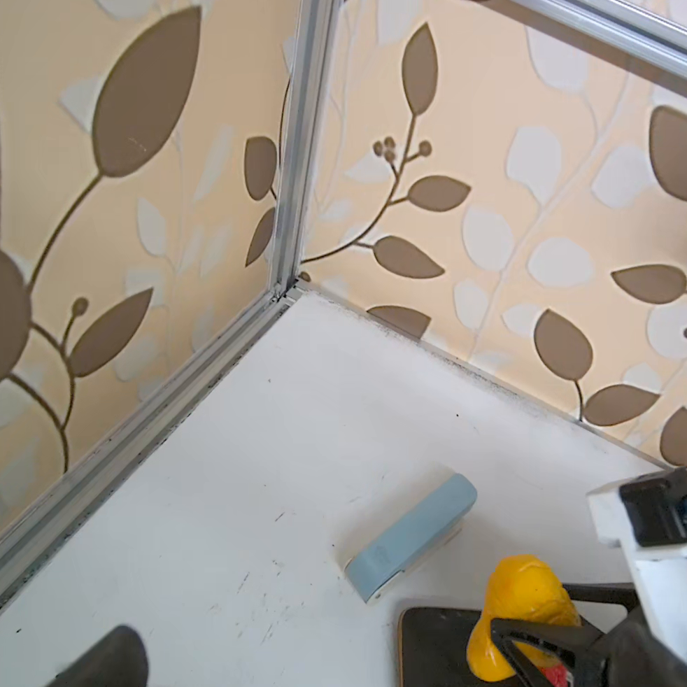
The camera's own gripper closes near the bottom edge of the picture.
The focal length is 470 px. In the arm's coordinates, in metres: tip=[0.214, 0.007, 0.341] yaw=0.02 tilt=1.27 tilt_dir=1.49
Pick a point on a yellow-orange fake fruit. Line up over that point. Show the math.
Yellow-orange fake fruit: pixel (525, 592)
Where the gripper would land: below the image
Offset right in the image ~ 0.149 m
Offset up in the image ~ 0.093 m
Image right, in the arm's axes = (cos(yaw), sin(yaw)) = (cos(0.02), sin(0.02)) = (1.000, 0.020)
Image up, in the arm's axes = (-sin(yaw), cos(yaw)) = (-0.020, 1.000)
Move = offset right * image right + offset up * image up = 0.149 * (1.000, 0.020) + 0.093 * (-0.020, 1.000) = (0.147, 0.096) m
Goal = tip + move = (0.214, 0.007) + (0.147, 0.096) = (0.361, 0.103) m
Distance to move = sqrt(0.147**2 + 0.096**2) = 0.176 m
Lined up already (within 0.02 m)? 0.176 >= 0.02, so no
